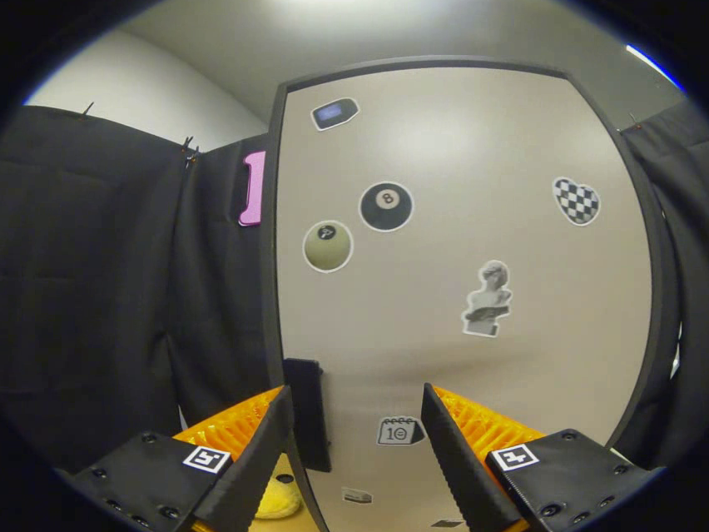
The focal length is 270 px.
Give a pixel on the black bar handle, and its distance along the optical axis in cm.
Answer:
(307,425), 19.5 cm

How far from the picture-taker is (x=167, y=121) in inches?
39.86

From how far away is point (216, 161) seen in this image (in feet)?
3.43

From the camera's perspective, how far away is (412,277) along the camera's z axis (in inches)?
8.29

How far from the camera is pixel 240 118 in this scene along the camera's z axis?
5.596 feet

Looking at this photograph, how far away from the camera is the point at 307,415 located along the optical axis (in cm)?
19.6

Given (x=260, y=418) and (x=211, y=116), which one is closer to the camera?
(x=260, y=418)

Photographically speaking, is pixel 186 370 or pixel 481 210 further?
pixel 186 370

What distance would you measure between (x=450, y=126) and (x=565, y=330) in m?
0.23

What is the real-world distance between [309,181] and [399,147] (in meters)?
0.10

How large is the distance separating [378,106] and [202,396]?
3.770ft

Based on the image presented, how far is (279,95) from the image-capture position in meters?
0.29

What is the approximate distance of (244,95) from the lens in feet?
5.25

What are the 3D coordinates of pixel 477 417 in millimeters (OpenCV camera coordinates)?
(55, 75, 90)

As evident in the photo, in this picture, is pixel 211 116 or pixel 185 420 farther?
pixel 211 116

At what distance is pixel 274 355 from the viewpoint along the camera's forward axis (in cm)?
24.0

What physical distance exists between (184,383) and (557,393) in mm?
1158

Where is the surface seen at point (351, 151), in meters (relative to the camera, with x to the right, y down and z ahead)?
(-0.003, -0.129, 0.240)
